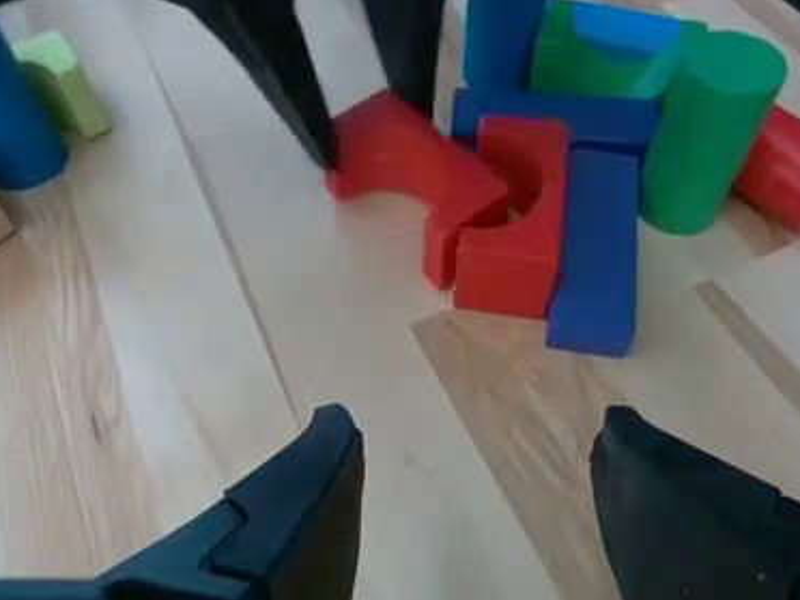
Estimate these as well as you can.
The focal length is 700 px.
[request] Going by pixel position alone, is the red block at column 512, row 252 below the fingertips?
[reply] No.
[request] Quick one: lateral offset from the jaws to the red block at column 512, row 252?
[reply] It comes to 1.8 cm to the right.
